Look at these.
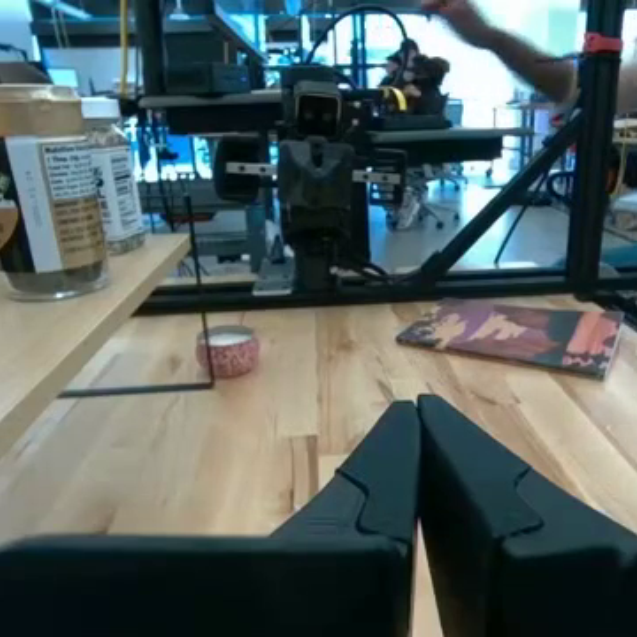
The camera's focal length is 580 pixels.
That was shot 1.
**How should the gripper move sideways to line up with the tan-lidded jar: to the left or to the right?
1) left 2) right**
1

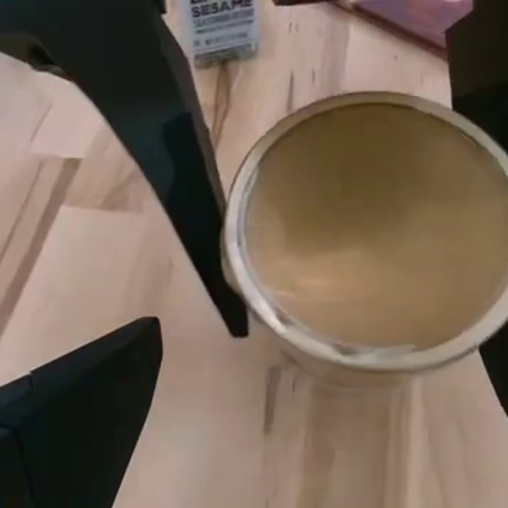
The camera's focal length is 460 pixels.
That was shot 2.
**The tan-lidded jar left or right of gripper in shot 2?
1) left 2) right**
2

